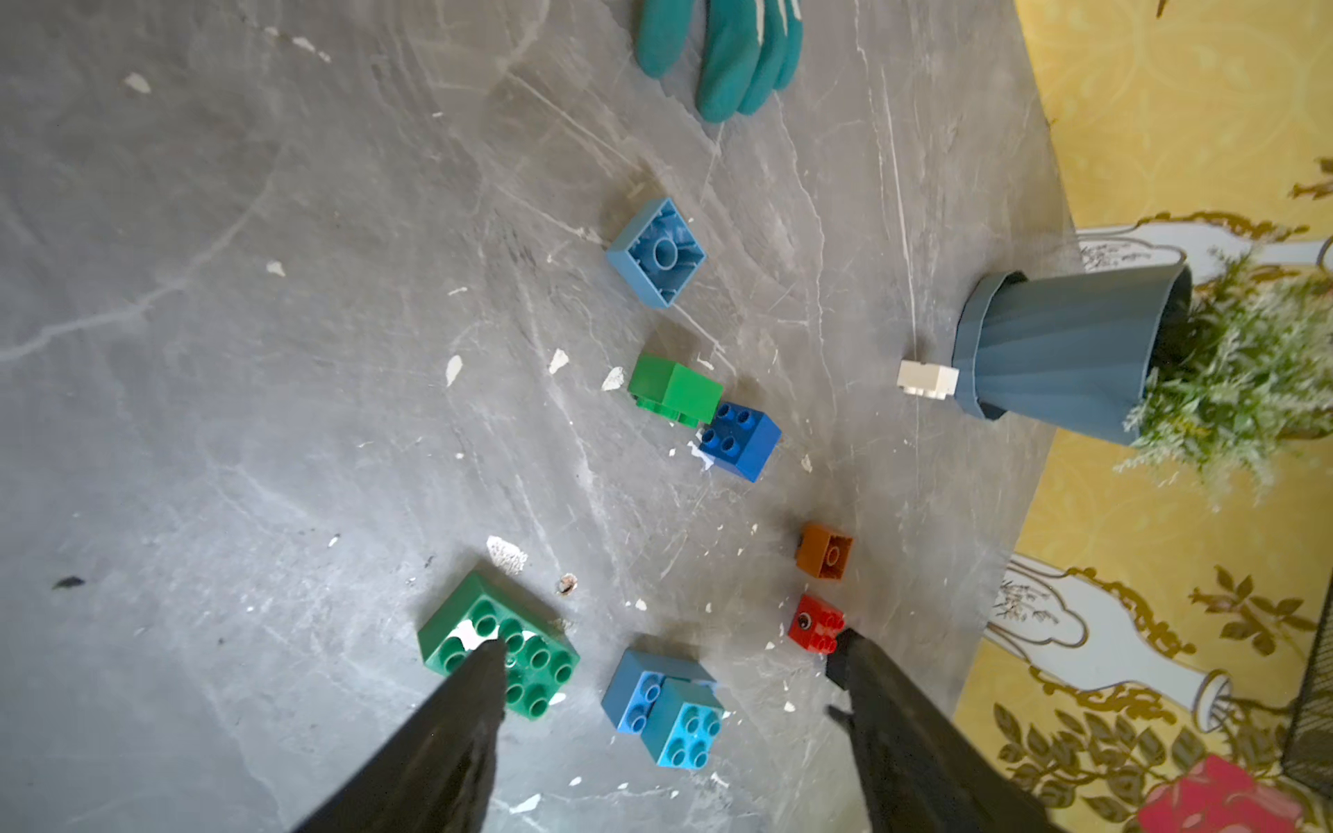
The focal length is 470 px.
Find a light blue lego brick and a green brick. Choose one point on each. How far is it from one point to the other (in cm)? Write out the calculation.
Light blue lego brick: pixel (655, 253), depth ≈ 20.4 cm
Green brick: pixel (673, 391), depth ≈ 20.9 cm
Gap across the image ≈ 5.7 cm
Depth gap = 20.9 − 20.4 = 0.5 cm
Straight-line distance = √(gap across the image² + depth gap²) = √(5.7² + 0.5²) = 5.7 cm
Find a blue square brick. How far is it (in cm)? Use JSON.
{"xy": [682, 727], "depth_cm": 23.8}
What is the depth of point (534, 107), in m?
0.184
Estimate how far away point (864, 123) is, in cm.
30.0
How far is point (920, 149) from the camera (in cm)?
34.2
